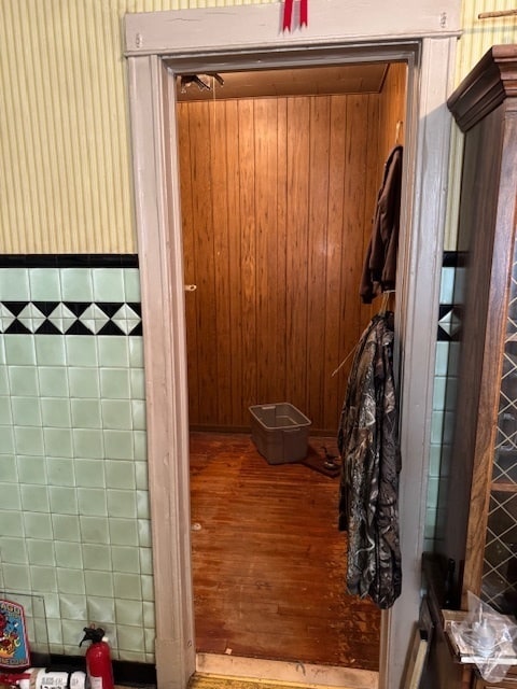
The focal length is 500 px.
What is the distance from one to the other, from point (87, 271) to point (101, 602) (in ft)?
3.92

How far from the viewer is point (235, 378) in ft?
13.5

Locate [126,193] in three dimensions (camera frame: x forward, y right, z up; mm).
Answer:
(1513, -403, 462)

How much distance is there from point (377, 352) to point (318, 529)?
161 centimetres

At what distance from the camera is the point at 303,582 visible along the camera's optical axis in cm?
238

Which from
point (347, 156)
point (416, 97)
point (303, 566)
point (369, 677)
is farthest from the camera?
point (347, 156)

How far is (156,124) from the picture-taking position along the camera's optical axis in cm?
145

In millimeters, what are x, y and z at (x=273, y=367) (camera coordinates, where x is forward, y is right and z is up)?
(4031, 118, -189)

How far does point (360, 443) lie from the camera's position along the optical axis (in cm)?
150

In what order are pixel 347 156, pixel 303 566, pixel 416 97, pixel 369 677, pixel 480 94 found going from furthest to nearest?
1. pixel 347 156
2. pixel 303 566
3. pixel 369 677
4. pixel 416 97
5. pixel 480 94

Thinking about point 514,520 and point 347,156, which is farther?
point 347,156

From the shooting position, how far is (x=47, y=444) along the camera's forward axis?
1.73 m

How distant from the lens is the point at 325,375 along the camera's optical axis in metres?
3.97

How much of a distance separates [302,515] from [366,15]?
8.14ft

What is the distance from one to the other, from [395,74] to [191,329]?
7.67 feet

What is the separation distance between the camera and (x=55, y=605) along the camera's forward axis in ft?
6.03

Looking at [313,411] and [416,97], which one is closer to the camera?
[416,97]

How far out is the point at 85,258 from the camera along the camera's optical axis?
5.16ft

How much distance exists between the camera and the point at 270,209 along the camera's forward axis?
3.79 metres

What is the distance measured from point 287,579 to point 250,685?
0.61 metres

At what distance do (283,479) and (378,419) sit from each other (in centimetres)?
201

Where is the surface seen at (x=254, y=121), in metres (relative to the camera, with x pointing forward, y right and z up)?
(3.68, -0.03, 1.66)

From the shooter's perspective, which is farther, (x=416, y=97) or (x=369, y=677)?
(x=369, y=677)
